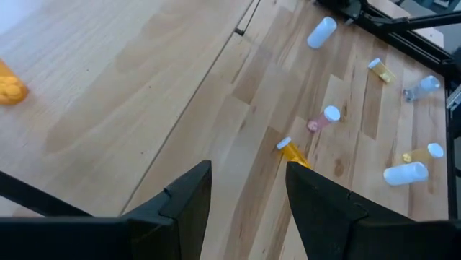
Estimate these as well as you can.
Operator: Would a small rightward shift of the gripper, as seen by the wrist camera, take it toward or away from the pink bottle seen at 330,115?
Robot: toward
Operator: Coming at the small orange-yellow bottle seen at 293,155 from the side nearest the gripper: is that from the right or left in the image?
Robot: left
